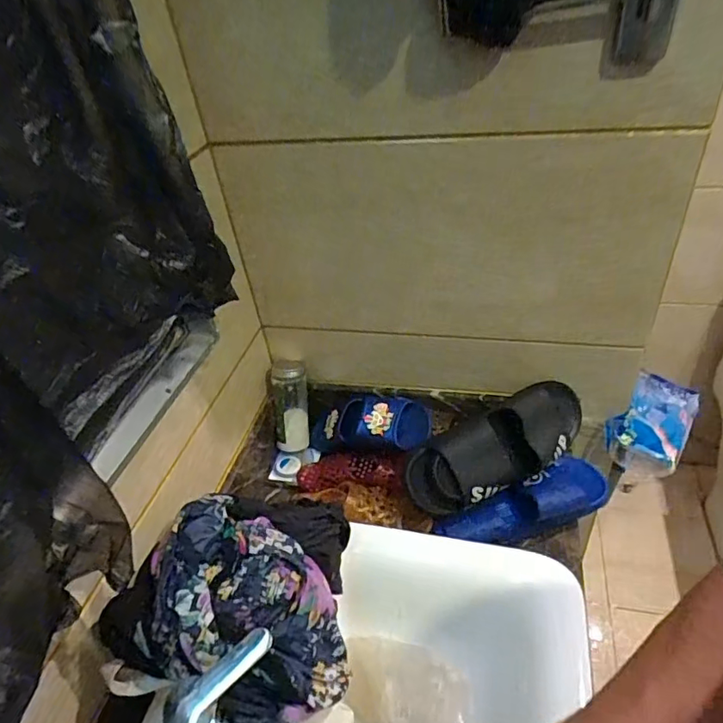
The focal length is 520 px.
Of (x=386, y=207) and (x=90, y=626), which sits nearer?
(x=90, y=626)

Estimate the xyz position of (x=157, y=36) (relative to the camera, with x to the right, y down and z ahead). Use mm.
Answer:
(-252, -403, 648)

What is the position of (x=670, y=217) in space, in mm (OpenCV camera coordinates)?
(410, -191, 693)

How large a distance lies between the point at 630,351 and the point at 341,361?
456 millimetres

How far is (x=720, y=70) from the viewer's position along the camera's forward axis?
0.61 meters

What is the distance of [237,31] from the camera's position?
0.63 meters

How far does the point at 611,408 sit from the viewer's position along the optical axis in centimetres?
84.8

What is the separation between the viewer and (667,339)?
1.46m

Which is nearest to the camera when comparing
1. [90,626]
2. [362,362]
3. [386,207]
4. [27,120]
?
[27,120]

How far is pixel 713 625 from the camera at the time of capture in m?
0.36

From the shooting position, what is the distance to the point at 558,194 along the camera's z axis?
2.225ft

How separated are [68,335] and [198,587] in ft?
0.87

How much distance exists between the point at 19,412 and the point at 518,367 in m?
0.67

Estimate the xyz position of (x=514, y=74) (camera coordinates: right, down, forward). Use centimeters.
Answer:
(19.6, -36.7, 66.9)

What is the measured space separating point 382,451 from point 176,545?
391 millimetres

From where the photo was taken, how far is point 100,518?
1.507ft

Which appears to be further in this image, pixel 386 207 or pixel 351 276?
pixel 351 276

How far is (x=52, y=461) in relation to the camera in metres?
0.44

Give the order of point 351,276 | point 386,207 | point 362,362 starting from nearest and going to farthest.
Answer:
point 386,207 < point 351,276 < point 362,362

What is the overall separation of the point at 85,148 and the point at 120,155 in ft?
0.10

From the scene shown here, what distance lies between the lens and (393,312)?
0.83 metres

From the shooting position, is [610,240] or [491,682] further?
[610,240]

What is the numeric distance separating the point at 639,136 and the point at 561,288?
0.702 ft
